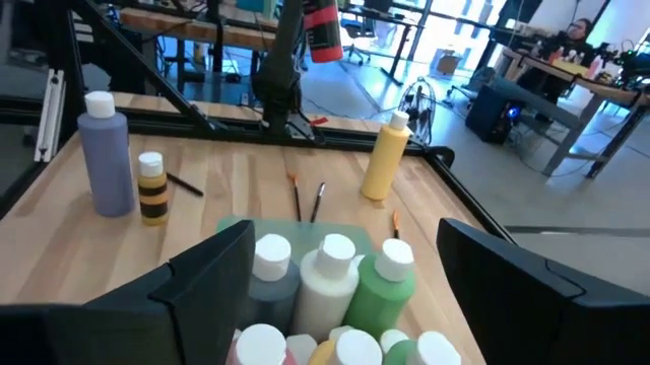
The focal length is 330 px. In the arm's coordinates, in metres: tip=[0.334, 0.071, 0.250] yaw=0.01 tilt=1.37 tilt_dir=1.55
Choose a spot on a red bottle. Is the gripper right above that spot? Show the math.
Red bottle: at (323, 28)
Where the gripper would land: below the picture
Gap right in the picture: about -0.017 m
Gap up in the picture: about 0.264 m
Picture right, in the arm's axes = (cos(yaw), sin(yaw)) = (cos(0.01), sin(0.01)) = (1.000, 0.010)
Picture up, in the arm's axes = (-sin(yaw), cos(yaw)) = (-0.010, 1.000)
Move = gap right * picture right + gap up * picture up = -0.017 * (1.000, 0.010) + 0.264 * (-0.010, 1.000) = (-0.020, 0.264) m
Target = tip + move = (0.334, 0.071) + (-0.020, 0.264) = (0.314, 0.335) m
Length of the move = sqrt((-0.020)^2 + 0.264^2) = 0.265 m
Lined up (within 0.02 m)? 0.265 >= 0.02, so no
